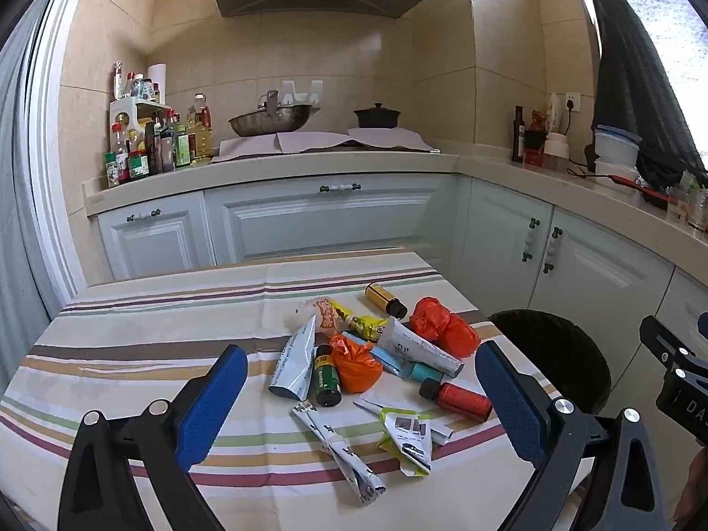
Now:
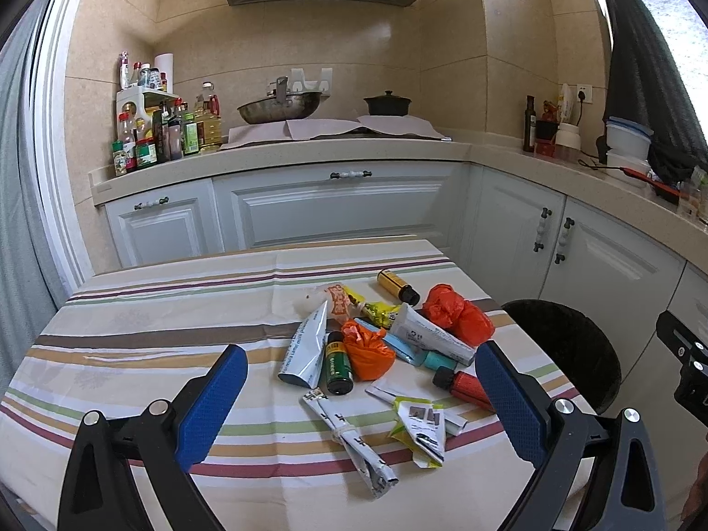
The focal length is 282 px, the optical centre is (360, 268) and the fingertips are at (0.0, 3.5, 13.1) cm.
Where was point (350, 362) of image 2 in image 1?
[338, 375]
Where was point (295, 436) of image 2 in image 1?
[286, 447]
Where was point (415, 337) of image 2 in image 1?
[402, 350]
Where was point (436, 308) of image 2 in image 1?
[422, 321]
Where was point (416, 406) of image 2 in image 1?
[402, 417]
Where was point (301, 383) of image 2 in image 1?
[291, 396]
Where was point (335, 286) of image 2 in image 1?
[324, 300]
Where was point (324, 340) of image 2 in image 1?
[313, 354]
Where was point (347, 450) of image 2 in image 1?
[336, 460]
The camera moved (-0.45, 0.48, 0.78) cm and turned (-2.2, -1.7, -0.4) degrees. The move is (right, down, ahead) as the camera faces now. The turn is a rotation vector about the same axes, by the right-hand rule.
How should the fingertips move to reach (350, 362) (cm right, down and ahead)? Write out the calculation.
In image 1: (338, 375)
Lens distortion: small
With the camera's turn undone = (338, 375) rotated by (2.2, 1.7, 0.4) degrees = (346, 362)
Shift in x = 346 - 350 = -4 px, too small to triangulate
Depth: about 25.7 cm
Right of the camera: about -1.0 cm
Down from the camera: about 8.9 cm
Offset = (right, down, depth) - fingertips = (-1.0, 8.9, 25.7) - (0.0, 3.5, 13.1) = (-1.0, 5.4, 12.6) cm
Between the fingers? no
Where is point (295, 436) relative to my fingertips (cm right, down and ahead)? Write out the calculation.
In image 1: (286, 447)
Lens distortion: too large to triangulate
Depth: about 19.7 cm
Right of the camera: about -5.3 cm
Down from the camera: about 13.7 cm
Offset = (right, down, depth) - fingertips = (-5.3, 13.7, 19.7) - (0.0, 3.5, 13.1) = (-5.3, 10.2, 6.6) cm
Between the fingers? no
